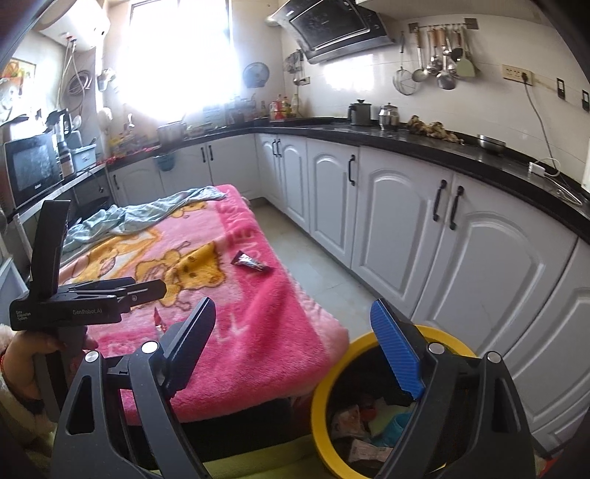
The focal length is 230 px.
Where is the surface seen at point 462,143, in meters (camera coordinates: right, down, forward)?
(0.747, -0.437, 0.715)

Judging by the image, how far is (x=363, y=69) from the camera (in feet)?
3.73

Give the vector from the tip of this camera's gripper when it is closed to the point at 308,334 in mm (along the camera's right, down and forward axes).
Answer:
(19, 81, 142)

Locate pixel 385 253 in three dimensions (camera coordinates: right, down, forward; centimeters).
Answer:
(35.8, 4.4, 82.6)

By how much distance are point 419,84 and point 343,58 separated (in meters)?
0.71

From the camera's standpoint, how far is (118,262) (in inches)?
17.19

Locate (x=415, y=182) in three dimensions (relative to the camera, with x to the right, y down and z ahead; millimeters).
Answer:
(370, -180, 599)

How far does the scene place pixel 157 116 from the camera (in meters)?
1.61

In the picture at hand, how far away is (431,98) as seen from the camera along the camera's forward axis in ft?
2.75

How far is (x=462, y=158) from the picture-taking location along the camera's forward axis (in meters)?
0.41

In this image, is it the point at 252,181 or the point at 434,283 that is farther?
the point at 252,181

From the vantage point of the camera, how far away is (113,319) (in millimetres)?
119

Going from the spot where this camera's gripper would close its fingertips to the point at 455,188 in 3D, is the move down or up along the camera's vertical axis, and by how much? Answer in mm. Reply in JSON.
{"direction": "up", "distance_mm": 180}

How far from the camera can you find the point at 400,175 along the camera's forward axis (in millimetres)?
644

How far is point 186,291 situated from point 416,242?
67.3 cm

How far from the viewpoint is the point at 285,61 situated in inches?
72.93

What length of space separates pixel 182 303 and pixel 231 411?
0.19 meters

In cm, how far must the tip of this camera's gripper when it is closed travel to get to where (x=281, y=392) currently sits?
16.9

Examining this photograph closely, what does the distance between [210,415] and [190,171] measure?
69.49 inches

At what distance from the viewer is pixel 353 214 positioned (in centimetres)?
94.0

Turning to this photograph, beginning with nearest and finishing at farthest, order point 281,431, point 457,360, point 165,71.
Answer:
1. point 457,360
2. point 281,431
3. point 165,71

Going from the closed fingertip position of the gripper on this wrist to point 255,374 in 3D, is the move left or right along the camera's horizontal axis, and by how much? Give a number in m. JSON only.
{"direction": "left", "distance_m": 0.045}

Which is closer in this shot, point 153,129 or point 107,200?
point 107,200

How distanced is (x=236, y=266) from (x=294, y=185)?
1.06 meters

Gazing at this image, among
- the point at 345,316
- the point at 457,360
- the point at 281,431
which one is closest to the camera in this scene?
the point at 457,360

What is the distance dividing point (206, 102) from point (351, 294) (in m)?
2.13

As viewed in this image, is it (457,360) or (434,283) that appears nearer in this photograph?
(457,360)
